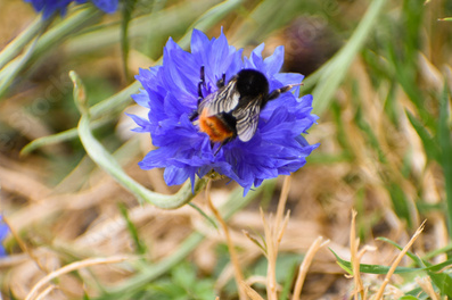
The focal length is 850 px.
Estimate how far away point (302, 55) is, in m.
0.297
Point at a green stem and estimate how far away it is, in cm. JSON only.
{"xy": [180, 252], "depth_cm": 23.6}
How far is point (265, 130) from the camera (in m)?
0.171
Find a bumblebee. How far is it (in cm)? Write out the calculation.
Position in the image: (233, 106)
Edge pixels: (199, 130), (301, 83)
Apparent size = sqrt((301 - 199)^2 + (130 - 83)^2) = 112 px
Real size ≈ 2.2 cm
Depth = focal length * real size / apparent size = 850 * 2.2 / 112 = 16.7 cm
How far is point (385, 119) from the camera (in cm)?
28.0
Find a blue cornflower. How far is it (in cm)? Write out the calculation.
Position in the image: (194, 142)
Edge pixels: (137, 94), (314, 147)
Apparent size = sqrt((314 - 137)^2 + (147 - 94)^2) = 185 px
Real size ≈ 3.7 cm
Depth = focal length * real size / apparent size = 850 * 3.7 / 185 = 17.0 cm
